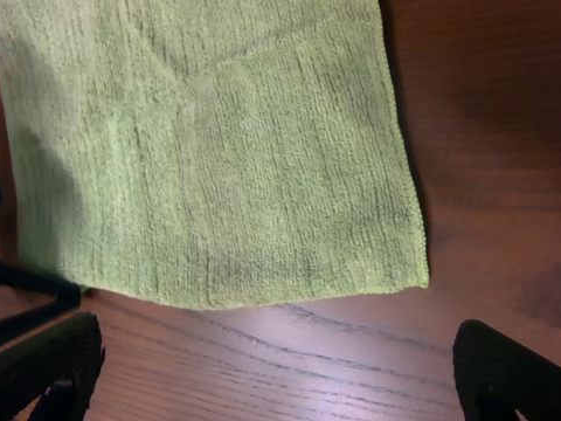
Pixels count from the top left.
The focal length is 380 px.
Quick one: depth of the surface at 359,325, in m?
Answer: 0.214 m.
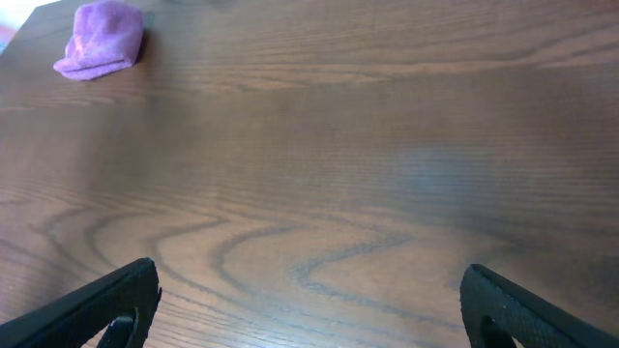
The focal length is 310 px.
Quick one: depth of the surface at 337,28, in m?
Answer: 0.418 m.
